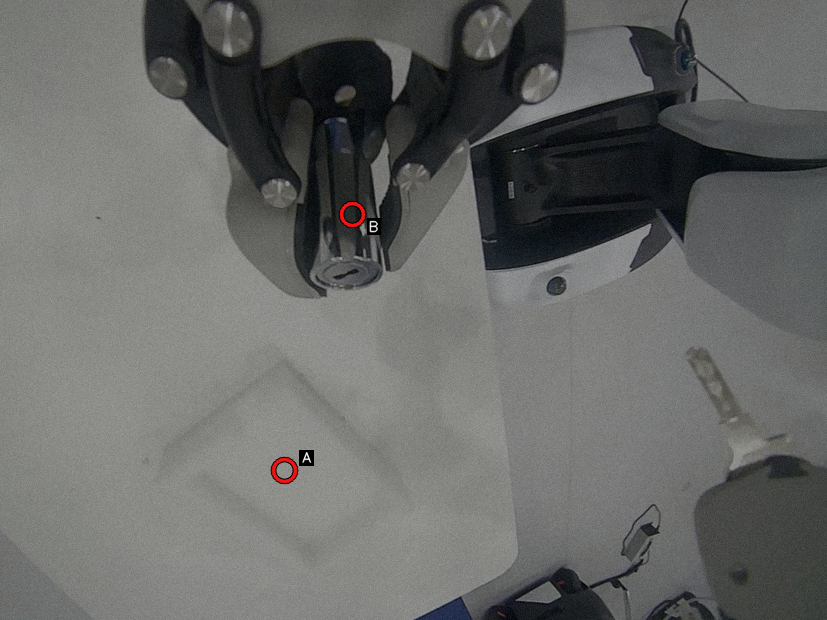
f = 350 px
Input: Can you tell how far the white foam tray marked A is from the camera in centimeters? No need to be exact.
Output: Roughly 38 centimeters.
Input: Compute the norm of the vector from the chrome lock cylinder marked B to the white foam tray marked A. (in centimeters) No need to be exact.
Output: Roughly 38 centimeters.
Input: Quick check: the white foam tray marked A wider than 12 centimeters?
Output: Yes.
